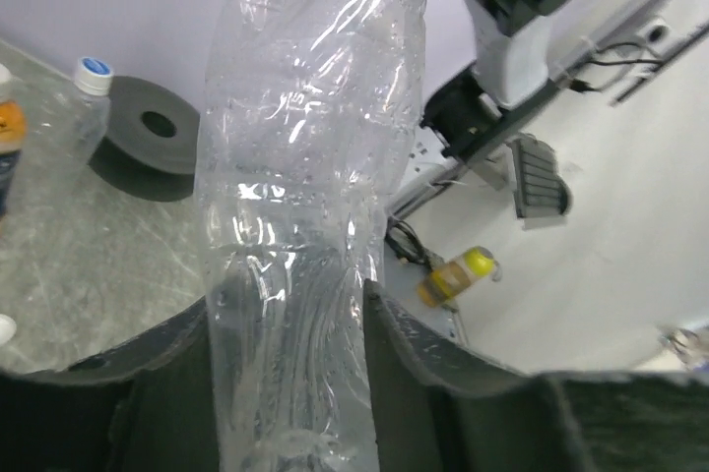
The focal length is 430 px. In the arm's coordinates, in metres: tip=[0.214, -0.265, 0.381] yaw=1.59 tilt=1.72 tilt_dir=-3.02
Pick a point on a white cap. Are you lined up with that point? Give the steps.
White cap: pixel (92, 74)
Where the gripper would land, going straight down: below the picture
Error right in the picture ≈ -0.153 m
Error up in the picture ≈ 0.293 m
Picture right, in the arm's axes = (cos(yaw), sin(yaw)) = (cos(1.59), sin(1.59)) = (-0.019, 1.000)
Picture up, in the arm's axes = (-sin(yaw), cos(yaw)) = (-1.000, -0.019)
Move = error right × picture right + error up × picture up = -0.153 × (-0.019, 1.000) + 0.293 × (-1.000, -0.019) = (-0.290, -0.159) m
New position = tip + move = (0.214, -0.265) + (-0.290, -0.159) = (-0.076, -0.424) m
Distance to move = √((-0.290)² + (-0.159)²) = 0.331 m
Lined up (within 0.02 m)? 0.331 ≥ 0.02, so no
